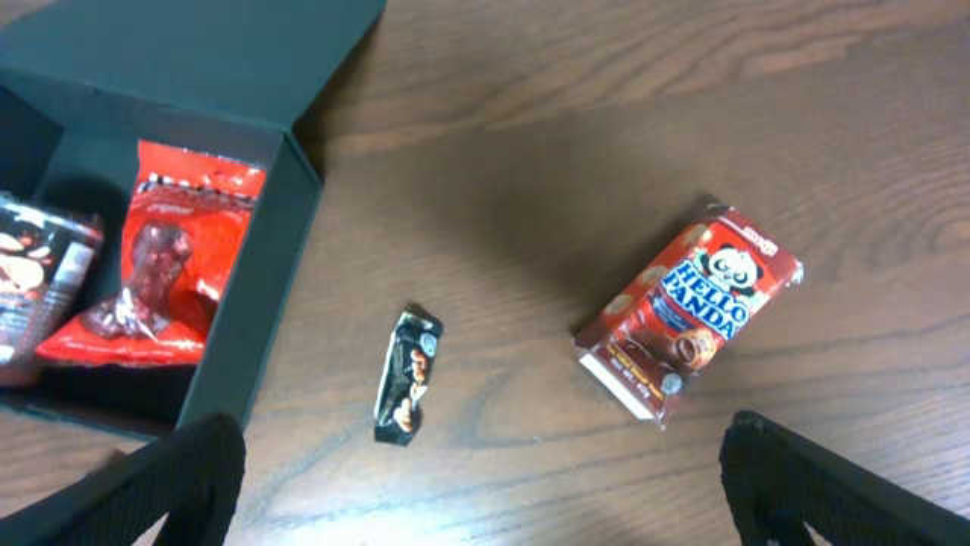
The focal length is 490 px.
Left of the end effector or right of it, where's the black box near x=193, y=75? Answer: Left
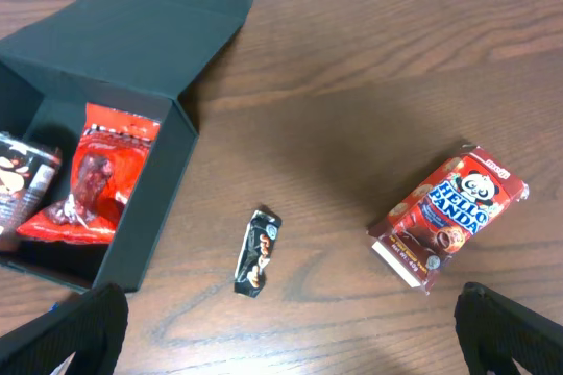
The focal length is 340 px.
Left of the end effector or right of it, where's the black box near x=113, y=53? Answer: Left
